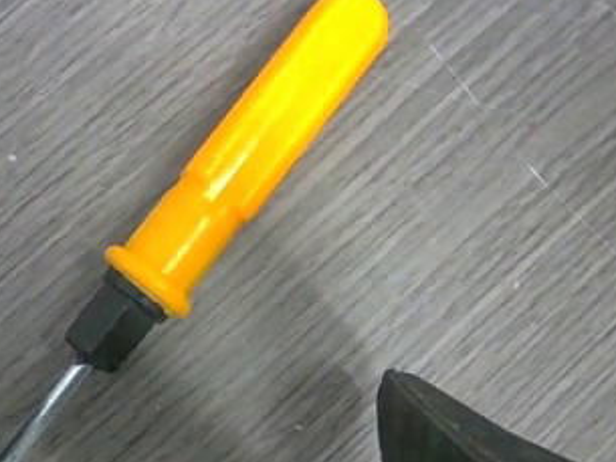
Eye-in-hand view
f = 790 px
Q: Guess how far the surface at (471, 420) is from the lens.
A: Approx. 117 mm
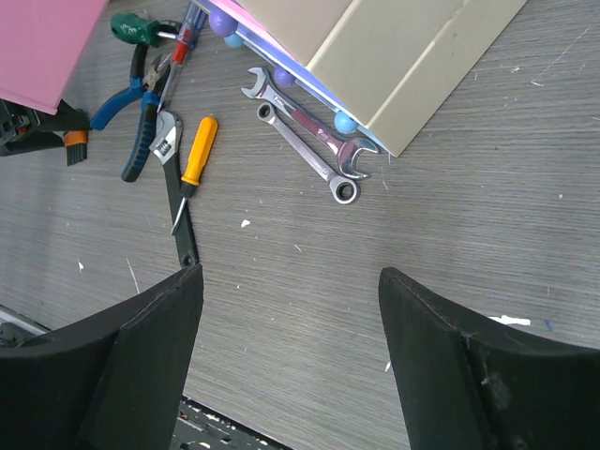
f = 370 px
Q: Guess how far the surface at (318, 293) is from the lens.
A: Approx. 323 mm
